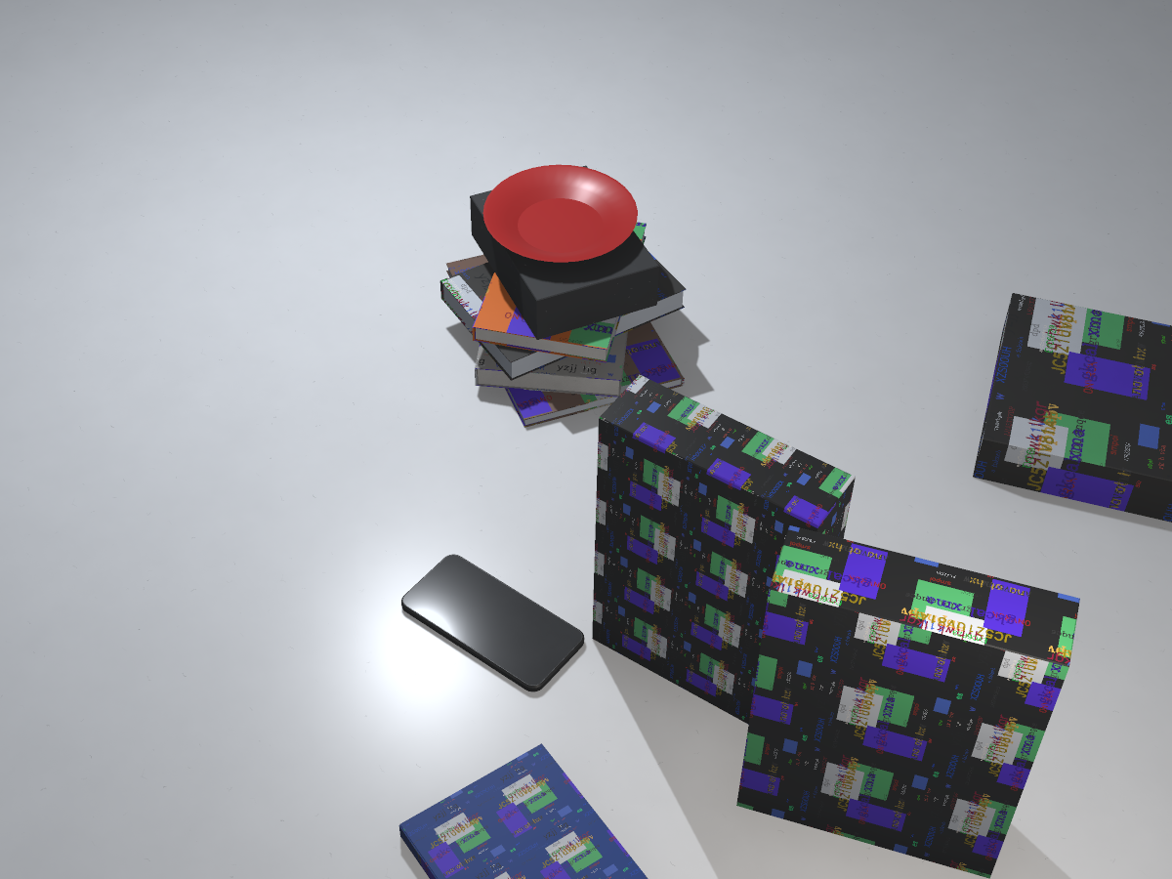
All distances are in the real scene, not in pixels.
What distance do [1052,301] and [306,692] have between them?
0.80 m

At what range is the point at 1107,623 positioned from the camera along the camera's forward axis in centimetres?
142.9

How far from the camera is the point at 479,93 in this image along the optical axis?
1944 mm

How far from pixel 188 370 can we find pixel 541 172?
388 mm

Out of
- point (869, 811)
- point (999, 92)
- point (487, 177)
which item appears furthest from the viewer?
point (999, 92)

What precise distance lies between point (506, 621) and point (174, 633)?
0.906 ft

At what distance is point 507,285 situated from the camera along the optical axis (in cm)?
158.6

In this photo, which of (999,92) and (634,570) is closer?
(634,570)

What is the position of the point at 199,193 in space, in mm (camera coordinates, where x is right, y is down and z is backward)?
(-413, -263, -1809)

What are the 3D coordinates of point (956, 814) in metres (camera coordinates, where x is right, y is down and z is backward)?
(0.267, 0.269, -1.217)

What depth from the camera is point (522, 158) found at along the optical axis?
186.0 centimetres

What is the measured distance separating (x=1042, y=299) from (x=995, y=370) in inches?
3.86

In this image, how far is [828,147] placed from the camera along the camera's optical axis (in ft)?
6.17

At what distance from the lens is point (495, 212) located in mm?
1574

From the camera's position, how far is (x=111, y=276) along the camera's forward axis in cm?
171.4

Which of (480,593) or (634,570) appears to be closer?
(634,570)

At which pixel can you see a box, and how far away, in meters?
[697,537], 1.238 meters

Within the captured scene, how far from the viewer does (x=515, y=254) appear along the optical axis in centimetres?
155.6
